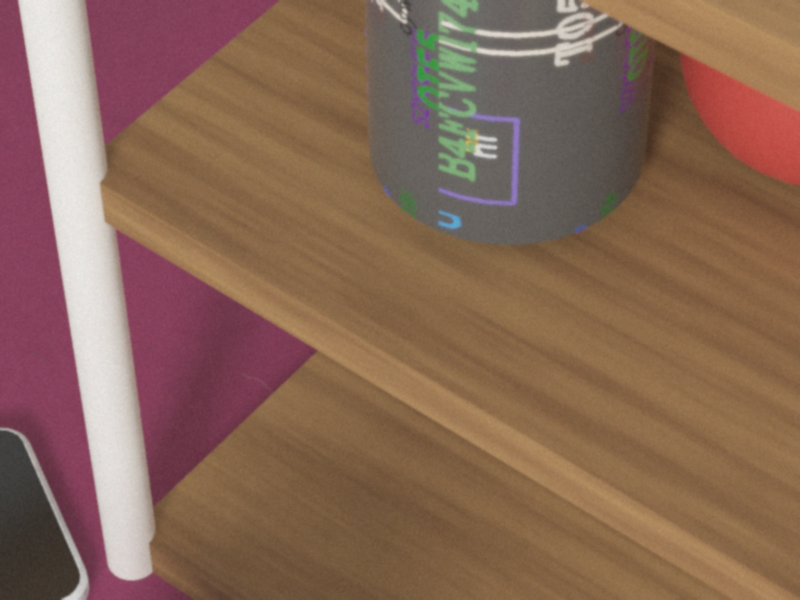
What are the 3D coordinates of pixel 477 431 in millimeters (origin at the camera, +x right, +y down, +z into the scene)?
(19, 33, 655)

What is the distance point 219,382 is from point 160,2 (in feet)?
0.64

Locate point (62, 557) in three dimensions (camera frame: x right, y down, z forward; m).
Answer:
(-0.107, 0.081, 0.828)

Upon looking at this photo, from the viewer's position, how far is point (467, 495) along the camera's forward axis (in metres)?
0.83

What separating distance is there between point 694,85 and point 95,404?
0.681 feet

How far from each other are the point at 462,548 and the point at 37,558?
5.29 inches

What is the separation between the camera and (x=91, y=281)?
2.381 ft

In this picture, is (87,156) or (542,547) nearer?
(87,156)

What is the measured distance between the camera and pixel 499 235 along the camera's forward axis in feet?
2.21

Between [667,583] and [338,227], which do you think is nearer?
[338,227]

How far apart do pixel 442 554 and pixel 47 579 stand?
12.4 cm

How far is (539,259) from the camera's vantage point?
2.234 ft

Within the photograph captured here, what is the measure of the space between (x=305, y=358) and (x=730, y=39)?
40.4 cm

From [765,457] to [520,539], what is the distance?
19.6 cm

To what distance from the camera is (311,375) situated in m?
0.87

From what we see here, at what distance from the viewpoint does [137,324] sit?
35.56 inches

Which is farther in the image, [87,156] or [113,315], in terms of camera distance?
[113,315]

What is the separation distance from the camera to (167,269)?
920mm

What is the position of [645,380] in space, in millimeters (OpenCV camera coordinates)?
(61, 20, 653)

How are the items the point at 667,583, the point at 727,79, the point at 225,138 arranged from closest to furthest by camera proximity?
the point at 727,79
the point at 225,138
the point at 667,583

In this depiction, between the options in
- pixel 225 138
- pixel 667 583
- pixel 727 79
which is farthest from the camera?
pixel 667 583

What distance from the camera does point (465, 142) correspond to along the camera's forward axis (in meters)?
0.65

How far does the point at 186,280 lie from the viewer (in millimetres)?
917
